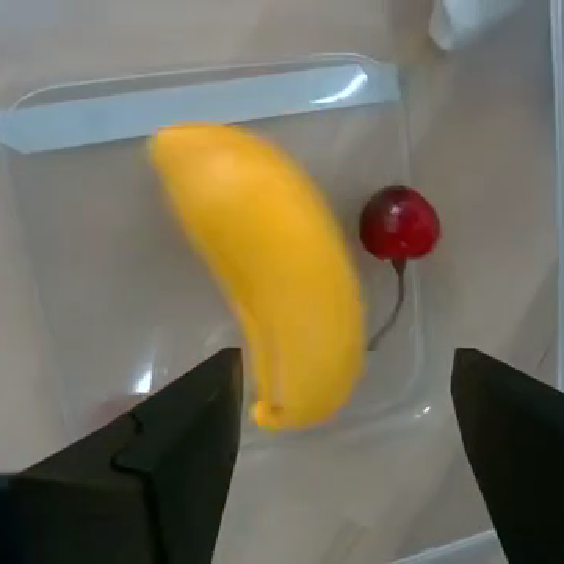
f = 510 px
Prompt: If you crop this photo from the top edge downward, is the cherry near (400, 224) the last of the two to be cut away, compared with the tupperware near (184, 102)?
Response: yes

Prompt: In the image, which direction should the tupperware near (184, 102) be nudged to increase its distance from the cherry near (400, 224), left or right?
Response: left

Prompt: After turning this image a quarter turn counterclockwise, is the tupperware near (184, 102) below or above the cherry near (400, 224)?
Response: below

